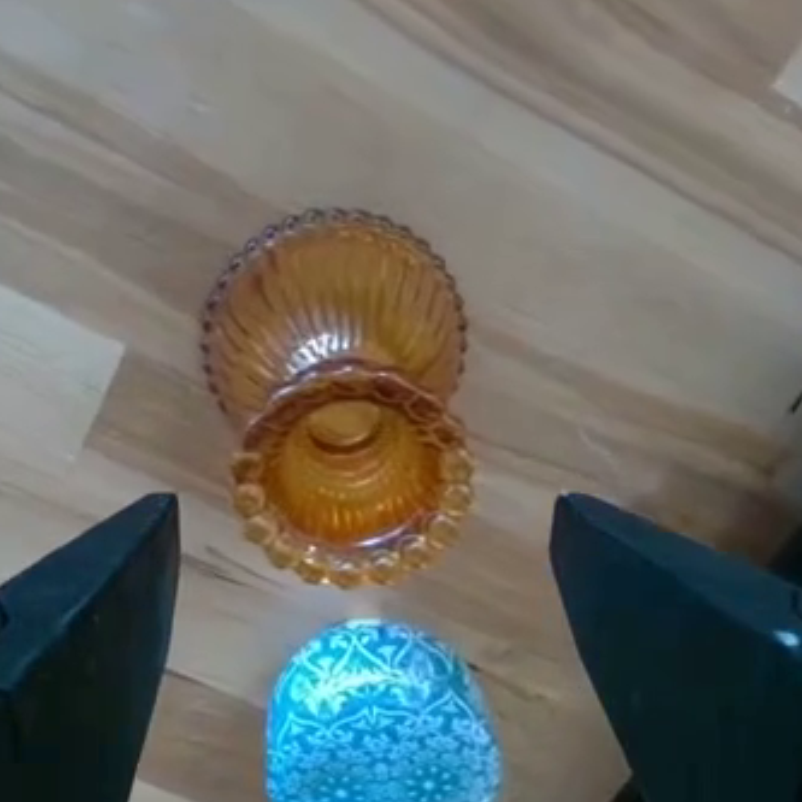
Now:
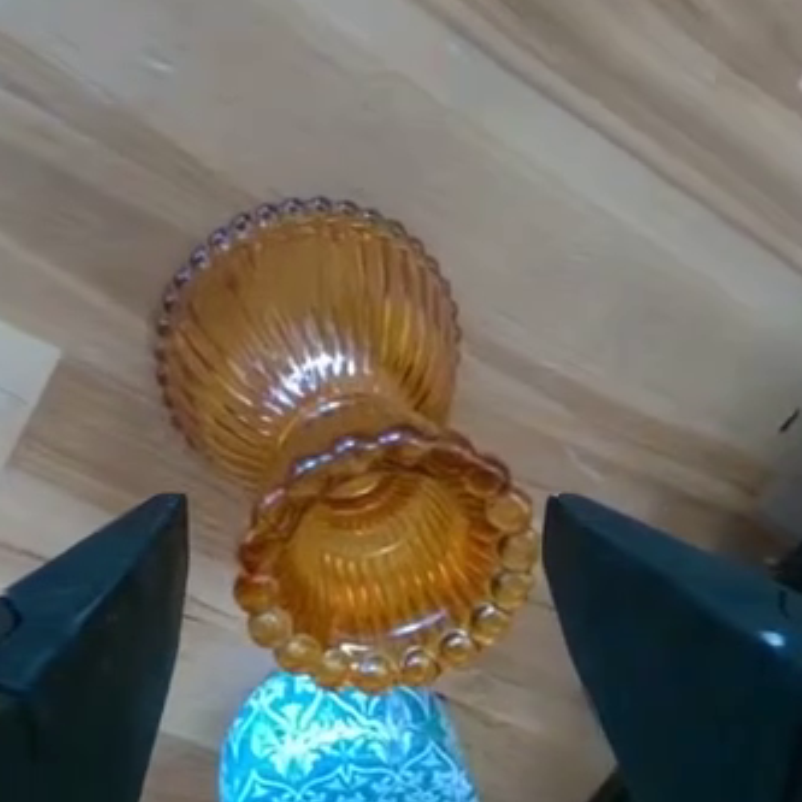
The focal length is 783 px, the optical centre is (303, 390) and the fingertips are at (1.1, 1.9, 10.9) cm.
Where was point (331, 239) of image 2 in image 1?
[342, 241]
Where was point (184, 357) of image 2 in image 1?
[221, 345]
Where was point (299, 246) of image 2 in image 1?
[314, 248]
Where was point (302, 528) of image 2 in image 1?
[286, 453]
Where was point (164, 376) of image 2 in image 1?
[209, 366]
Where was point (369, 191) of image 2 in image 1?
[381, 202]
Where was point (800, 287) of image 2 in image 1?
[800, 275]
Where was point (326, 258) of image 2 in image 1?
[337, 257]
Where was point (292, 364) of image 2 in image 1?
[306, 344]
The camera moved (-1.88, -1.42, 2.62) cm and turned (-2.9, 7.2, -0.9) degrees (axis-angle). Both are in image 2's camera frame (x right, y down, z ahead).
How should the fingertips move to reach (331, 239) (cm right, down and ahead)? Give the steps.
In image 1: (342, 241)
Lens distortion: small
With the camera's turn undone = (342, 241) rotated by (2.9, -7.2, 0.9) degrees = (246, 199)
Parallax in x = 246 - 331 = -85 px
Pixels from centre = 246 - 303 = -57 px
Depth = (focal length * move right - pixels from centre * move ahead) / parallax = (783 * (-1.88) - (-57) * 2.62) / (-85) = (-1472.04 - (-149.34)) / (-85) = -1322.7 / (-85) = 15.6 cm
Right of the camera = (x - centre x) * depth / focal length = (331 - 303) * 15.6 / 783 = 0.6 cm
Down from the camera = (y - centre y) * depth / focal length = (239 - 390) * 15.6 / 783 = -3.0 cm
Offset = (right, down, depth) - fingertips = (0.6, -3.0, 15.6) - (1.1, 1.9, 10.9) = (-0.5, -4.9, 4.7) cm
Between the fingers? no
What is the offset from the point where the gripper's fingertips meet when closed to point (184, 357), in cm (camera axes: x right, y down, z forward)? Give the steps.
In image 1: (221, 345)
Lens distortion: small
With the camera's turn undone = (221, 345) rotated by (2.9, -7.2, 0.9) degrees = (120, 302)
Parallax in x = 120 - 184 = -64 px
Pixels from centre = 120 - 303 = -183 px
Depth = (focal length * move right - pixels from centre * move ahead) / parallax = (783 * (-1.88) - (-183) * 2.62) / (-64) = (-1472.04 - (-479.46)) / (-64) = -992.58 / (-64) = 15.5 cm
Right of the camera = (x - centre x) * depth / focal length = (184 - 303) * 15.5 / 783 = -2.4 cm
Down from the camera = (y - centre y) * depth / focal length = (357 - 390) * 15.5 / 783 = -0.7 cm
Offset = (right, down, depth) - fingertips = (-2.4, -0.7, 15.5) - (1.1, 1.9, 10.9) = (-3.5, -2.6, 4.6) cm
Between the fingers? no
